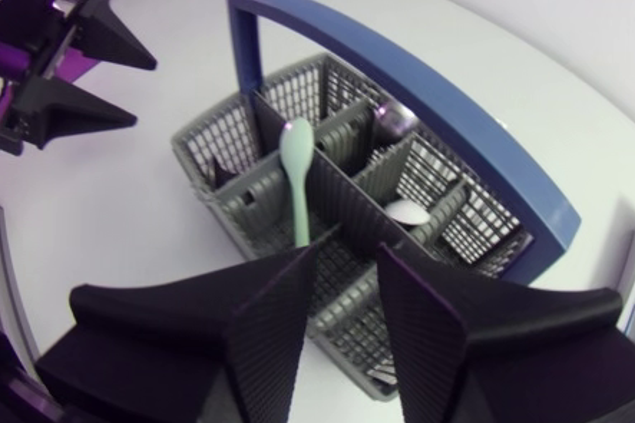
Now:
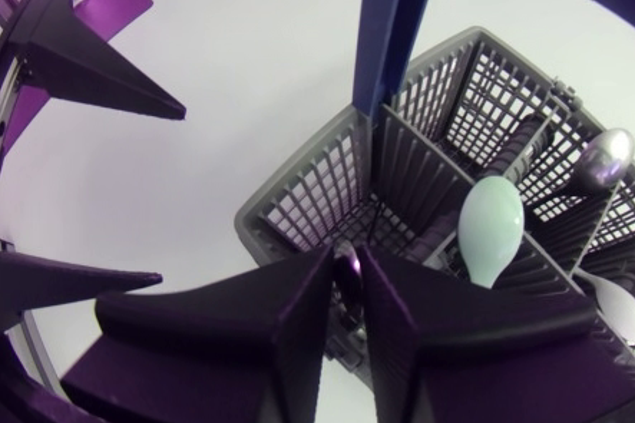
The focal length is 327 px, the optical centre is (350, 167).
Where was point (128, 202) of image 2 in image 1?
[101, 169]
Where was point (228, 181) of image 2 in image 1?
[169, 152]
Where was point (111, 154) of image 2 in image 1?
[91, 140]
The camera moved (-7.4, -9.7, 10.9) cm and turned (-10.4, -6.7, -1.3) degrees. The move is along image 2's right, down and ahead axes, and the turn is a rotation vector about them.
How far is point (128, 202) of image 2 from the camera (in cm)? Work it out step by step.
In image 1: (101, 169)
Lens distortion: too large to triangulate
Depth by eye: about 24.1 cm
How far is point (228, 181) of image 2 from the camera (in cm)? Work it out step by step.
In image 1: (169, 152)
Lens distortion: too large to triangulate
Depth by eye: about 24.7 cm
